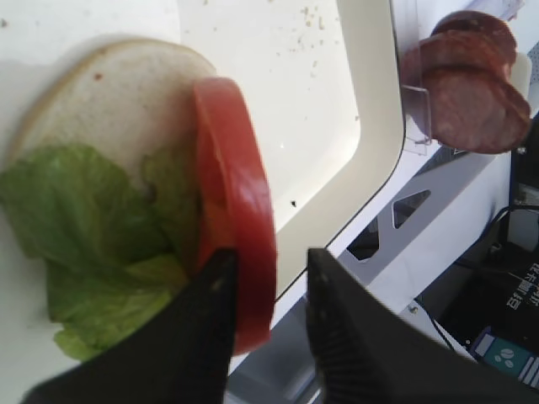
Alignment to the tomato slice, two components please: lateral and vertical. 0.010 metres to the left, 0.026 metres up
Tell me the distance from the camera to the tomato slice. Approximately 0.109 metres
